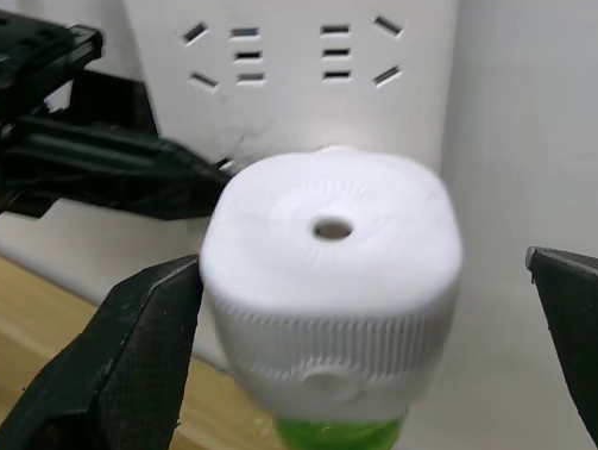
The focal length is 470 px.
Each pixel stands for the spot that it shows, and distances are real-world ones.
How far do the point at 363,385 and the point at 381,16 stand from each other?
0.292ft

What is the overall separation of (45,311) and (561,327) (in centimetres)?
42.1

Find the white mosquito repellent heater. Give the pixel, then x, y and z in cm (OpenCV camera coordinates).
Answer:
(332, 254), at (0.7, 0.6, 9.4)

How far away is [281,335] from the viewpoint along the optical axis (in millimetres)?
88

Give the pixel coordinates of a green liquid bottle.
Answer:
[337, 441]

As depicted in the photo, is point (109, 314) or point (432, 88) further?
point (432, 88)

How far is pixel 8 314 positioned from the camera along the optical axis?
40.5 cm

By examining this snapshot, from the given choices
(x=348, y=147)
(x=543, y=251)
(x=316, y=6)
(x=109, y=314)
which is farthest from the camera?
(x=348, y=147)

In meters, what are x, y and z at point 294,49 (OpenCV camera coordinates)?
(-0.001, -0.047, 0.125)

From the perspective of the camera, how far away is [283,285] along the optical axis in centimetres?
8.8

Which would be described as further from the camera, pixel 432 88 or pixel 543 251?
pixel 432 88

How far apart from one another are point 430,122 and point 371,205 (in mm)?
46

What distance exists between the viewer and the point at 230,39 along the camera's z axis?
126mm

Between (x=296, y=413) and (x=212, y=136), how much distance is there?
0.086 meters

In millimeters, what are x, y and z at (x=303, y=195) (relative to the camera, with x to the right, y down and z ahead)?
(1, -7, 109)

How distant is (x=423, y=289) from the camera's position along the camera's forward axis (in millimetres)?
86

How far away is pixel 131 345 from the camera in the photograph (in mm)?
68

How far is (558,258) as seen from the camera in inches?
3.51

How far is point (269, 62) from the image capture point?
0.128 m
